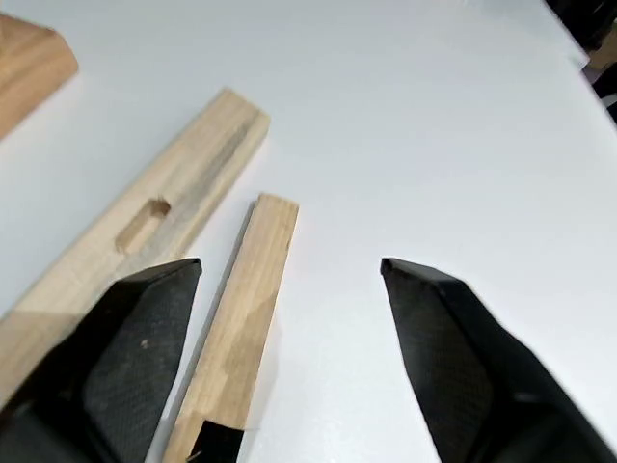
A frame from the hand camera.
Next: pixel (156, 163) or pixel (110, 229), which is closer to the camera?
Pixel (110, 229)
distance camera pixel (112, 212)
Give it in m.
0.129 m
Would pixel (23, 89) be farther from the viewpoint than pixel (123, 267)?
Yes
